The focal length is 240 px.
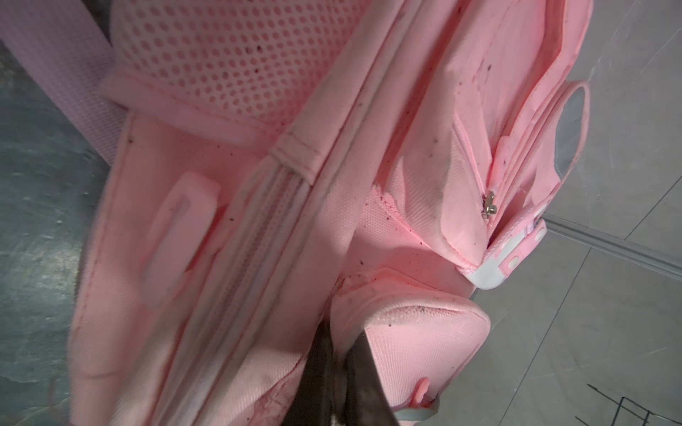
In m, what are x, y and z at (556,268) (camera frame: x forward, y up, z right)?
(0.718, -0.187, 0.651)

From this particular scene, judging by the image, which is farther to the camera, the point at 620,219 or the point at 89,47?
the point at 620,219

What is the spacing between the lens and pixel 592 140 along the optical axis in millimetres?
457

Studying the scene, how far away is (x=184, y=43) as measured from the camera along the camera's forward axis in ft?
0.218

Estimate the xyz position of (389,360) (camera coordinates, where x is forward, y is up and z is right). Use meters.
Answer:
(0.114, -0.070, 0.024)

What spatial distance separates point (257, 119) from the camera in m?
0.076

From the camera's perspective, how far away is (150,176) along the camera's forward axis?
8.0 cm

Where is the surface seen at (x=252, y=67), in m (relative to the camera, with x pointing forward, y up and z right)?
(0.072, 0.038, -0.027)

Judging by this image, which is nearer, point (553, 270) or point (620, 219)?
point (620, 219)

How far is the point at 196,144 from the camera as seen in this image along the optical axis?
77mm

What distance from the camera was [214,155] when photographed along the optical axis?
0.078m

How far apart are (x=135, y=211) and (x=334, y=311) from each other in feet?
0.252

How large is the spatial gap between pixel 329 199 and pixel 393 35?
49 mm

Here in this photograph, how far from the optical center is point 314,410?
56mm

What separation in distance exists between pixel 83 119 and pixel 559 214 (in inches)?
37.93

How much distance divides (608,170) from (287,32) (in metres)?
0.704

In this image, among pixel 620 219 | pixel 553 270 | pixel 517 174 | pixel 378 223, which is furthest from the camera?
pixel 553 270

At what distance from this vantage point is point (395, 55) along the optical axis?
7.1cm

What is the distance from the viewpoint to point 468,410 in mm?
691

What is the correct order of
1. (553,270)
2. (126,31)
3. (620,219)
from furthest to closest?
(553,270)
(620,219)
(126,31)

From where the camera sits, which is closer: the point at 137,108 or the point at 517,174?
the point at 137,108

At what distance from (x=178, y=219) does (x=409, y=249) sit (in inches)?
4.12

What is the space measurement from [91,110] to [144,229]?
38 mm
